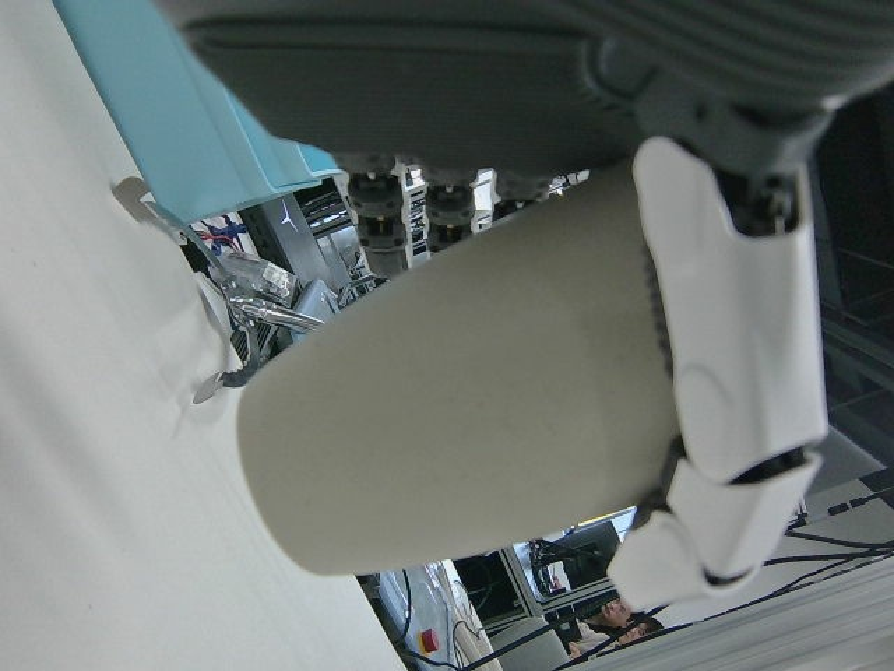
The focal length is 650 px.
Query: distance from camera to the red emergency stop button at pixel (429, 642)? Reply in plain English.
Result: Maybe 871 mm.
